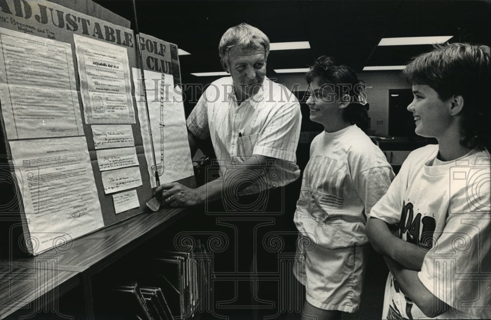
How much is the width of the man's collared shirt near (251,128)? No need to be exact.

Roughly 54 cm.

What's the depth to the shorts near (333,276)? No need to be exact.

Roughly 194 cm.

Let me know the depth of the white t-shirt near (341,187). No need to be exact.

Roughly 184 cm.

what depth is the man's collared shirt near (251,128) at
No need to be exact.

Roughly 216 cm.

